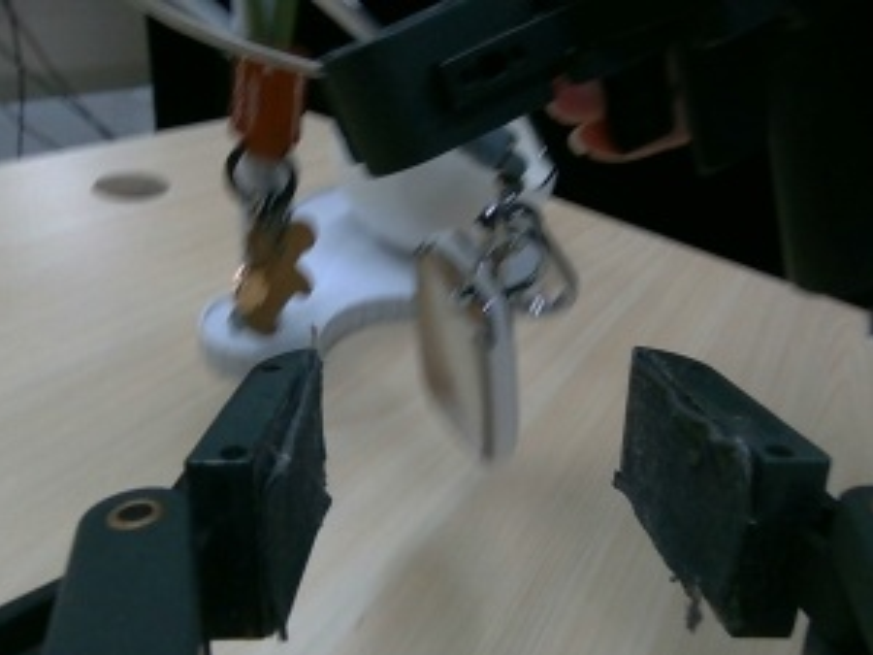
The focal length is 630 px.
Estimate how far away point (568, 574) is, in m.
0.225
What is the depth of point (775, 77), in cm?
15.2
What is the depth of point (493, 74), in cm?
12.3
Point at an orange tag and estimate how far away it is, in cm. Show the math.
Pixel: (269, 88)
Opposite edges: (233, 105), (297, 114)
Apparent size = sqrt((297 - 233)^2 + (114 - 105)^2) = 65 px
Physical size ≈ 2.3 cm
Depth = focal length * physical size / apparent size = 630 * 2.3 / 65 = 22.3 cm
